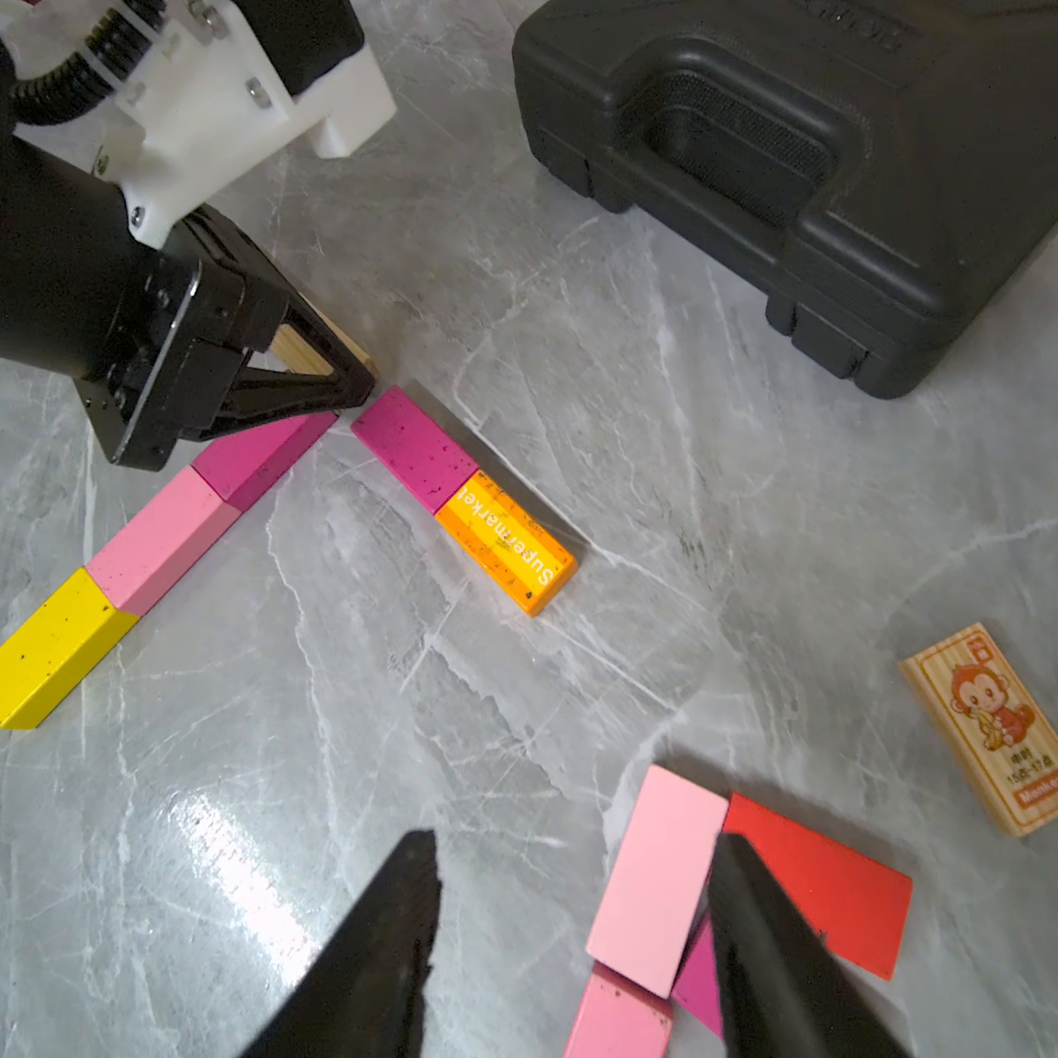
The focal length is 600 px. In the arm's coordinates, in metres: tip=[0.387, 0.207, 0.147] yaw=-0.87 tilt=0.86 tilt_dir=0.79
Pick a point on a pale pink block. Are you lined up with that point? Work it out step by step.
Pale pink block: pixel (655, 875)
Where the gripper would land if it went straight down: (613, 823)
Gap right in the picture ≈ 0.015 m
Gap up in the picture ≈ -0.014 m
Picture right, in the arm's axes = (cos(yaw), sin(yaw)) = (cos(-0.87), sin(-0.87)) = (0.645, -0.764)
Picture up, in the arm's axes = (-sin(yaw), cos(yaw)) = (0.764, 0.645)
Move = gap right × picture right + gap up × picture up = 0.015 × (0.645, -0.764) + (-0.014) × (0.764, 0.645) = (-0.001, -0.020) m
Goal = tip + move = (0.387, 0.207) + (-0.001, -0.020) = (0.386, 0.187) m
Distance to move = √((-0.001)² + (-0.020)²) = 0.02002 m
Lined up (within 0.02 m)? 0.02002 ≥ 0.02, so no
